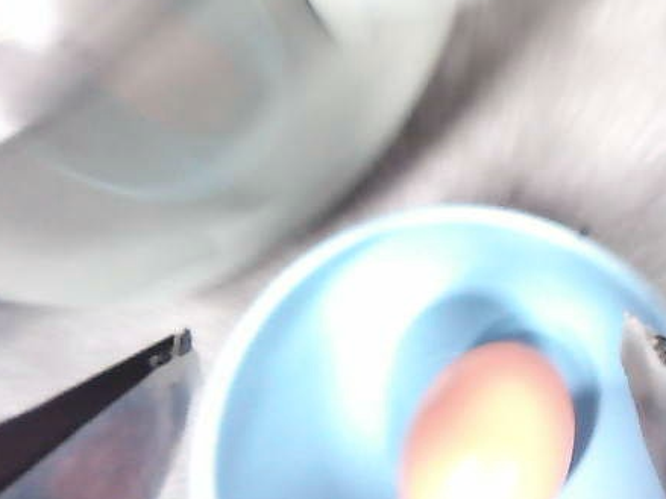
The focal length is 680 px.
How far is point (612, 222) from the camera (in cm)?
21.1
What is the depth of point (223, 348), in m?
0.12
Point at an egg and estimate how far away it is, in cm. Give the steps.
Location: (486, 460)
Opposite edges: (419, 409), (563, 479)
Size in the image = √((563 - 419)² + (479 - 409)²) = 160 px
Physical size ≈ 3.9 cm
Depth = focal length × physical size / size in the image = 680 × 3.9 / 160 = 16.6 cm
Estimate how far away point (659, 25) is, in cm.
21.8
